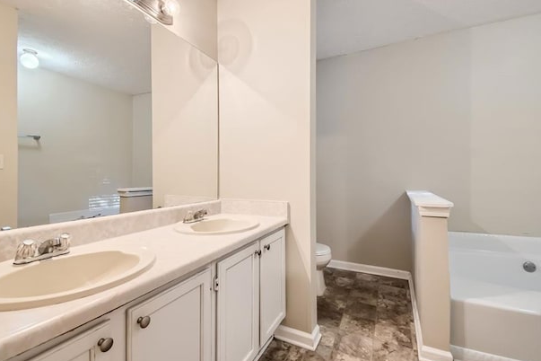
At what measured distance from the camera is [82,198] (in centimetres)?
113

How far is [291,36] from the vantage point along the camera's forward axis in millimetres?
1626

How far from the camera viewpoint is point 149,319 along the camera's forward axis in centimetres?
76

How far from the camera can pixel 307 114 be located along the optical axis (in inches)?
62.4

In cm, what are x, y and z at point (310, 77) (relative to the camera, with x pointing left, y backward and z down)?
(-26, -159, -67)

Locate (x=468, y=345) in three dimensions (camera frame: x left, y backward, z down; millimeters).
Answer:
(-1202, -1522, 999)

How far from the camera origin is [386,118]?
105 inches

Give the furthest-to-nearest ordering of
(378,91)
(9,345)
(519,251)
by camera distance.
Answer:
(378,91) > (519,251) > (9,345)

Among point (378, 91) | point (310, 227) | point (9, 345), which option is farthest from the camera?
point (378, 91)

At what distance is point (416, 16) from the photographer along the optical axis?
7.15 feet

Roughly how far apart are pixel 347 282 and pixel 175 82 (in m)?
2.41

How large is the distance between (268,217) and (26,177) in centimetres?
121

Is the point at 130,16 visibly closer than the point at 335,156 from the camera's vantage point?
Yes

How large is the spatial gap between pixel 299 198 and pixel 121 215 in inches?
40.0

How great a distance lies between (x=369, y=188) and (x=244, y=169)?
1602mm

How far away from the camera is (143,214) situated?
4.40 feet

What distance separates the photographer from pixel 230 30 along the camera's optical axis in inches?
73.0

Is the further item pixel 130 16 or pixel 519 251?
pixel 519 251

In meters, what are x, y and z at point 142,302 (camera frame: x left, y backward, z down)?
(0.39, -0.74, 0.37)

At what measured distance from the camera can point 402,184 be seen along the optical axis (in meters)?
2.60

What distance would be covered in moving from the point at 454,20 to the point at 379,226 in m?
2.07

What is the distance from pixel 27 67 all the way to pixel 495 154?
3.26m

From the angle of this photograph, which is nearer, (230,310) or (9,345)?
(9,345)
